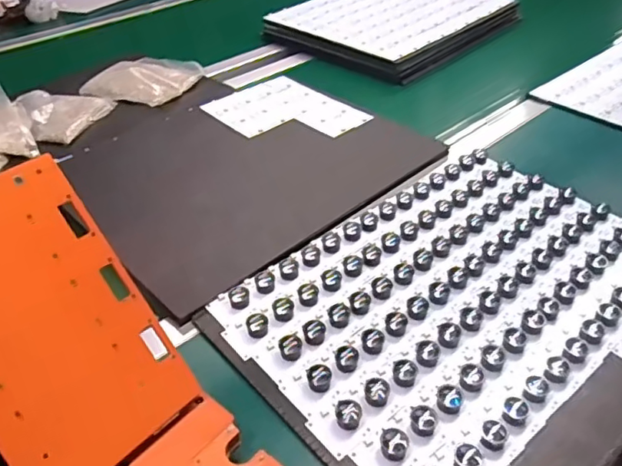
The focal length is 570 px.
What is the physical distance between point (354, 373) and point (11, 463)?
11.33 inches

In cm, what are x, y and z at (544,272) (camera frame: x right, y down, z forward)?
(25.9, 4.3, 64.3)

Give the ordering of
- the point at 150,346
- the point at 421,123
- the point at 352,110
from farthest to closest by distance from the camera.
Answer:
the point at 421,123
the point at 352,110
the point at 150,346

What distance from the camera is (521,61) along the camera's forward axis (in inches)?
73.88

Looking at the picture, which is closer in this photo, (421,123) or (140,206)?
(140,206)

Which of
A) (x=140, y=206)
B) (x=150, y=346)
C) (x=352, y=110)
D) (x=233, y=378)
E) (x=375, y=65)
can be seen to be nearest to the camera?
(x=150, y=346)

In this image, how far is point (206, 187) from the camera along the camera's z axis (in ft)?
2.64

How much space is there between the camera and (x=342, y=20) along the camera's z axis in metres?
1.18

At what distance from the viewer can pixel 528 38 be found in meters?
1.87

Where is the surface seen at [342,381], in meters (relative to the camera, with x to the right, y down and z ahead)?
(0.029, 0.136, 0.529)

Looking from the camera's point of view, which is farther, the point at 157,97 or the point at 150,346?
the point at 157,97

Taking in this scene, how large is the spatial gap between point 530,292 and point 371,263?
0.562 ft

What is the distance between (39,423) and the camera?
1.327 feet

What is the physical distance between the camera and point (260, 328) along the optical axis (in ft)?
1.85

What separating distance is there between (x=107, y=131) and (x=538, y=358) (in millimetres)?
685

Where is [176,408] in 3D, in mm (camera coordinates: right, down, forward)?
(-109, 141, 458)

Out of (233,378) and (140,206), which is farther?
(140,206)

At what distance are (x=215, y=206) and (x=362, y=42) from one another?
50.0 cm

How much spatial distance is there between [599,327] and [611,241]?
0.15 m

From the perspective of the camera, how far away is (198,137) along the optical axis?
86.7 centimetres

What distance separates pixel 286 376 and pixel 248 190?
33.3 cm

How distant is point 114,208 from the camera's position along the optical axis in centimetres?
75.4

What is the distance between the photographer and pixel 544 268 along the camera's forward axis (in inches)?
25.31
